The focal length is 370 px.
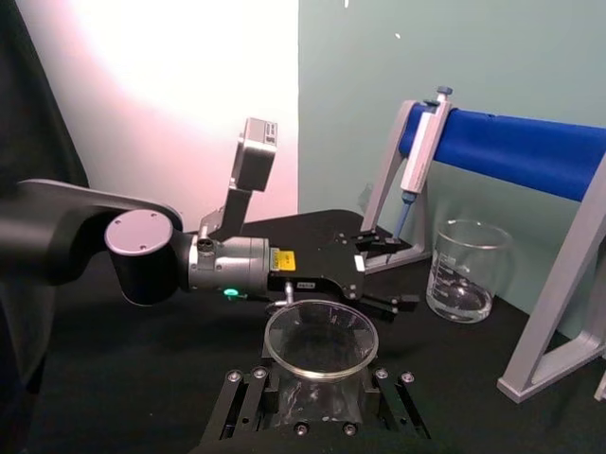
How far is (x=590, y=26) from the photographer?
0.40 m

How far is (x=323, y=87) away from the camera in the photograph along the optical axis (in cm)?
92.4

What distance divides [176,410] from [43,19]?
815mm

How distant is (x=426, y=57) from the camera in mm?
615

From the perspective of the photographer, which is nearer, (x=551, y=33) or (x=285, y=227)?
(x=551, y=33)

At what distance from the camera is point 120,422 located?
35.0 centimetres

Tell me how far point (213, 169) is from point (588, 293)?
2.802 ft

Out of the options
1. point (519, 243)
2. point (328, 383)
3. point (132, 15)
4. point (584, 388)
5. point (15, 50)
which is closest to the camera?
point (328, 383)

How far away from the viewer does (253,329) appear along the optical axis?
18.87 inches

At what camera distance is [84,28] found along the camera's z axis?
2.559ft

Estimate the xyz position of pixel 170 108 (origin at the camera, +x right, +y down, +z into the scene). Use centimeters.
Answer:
(-31.9, -29.3, 91.3)

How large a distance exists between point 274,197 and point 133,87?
1.555 ft

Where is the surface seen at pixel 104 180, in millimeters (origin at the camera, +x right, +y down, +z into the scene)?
(-483, -116, 914)

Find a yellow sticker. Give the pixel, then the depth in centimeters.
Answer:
[281, 259], 37.2 centimeters

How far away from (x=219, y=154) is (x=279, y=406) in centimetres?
92.7

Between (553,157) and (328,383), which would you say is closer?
(328,383)

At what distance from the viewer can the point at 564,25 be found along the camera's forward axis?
1.397 ft

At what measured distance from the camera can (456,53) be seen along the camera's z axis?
56.1 centimetres
